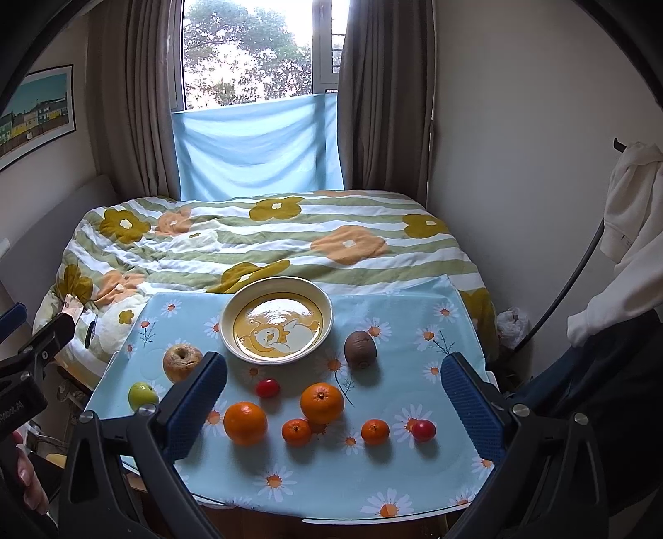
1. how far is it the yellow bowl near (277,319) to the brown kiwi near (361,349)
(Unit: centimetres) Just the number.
16.8
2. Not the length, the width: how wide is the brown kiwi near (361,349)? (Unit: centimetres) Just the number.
5.1
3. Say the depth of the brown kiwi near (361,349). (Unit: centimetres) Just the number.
37.0
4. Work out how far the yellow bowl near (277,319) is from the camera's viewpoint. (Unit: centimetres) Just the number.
45.2
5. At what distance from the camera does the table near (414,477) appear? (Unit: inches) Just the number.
9.6
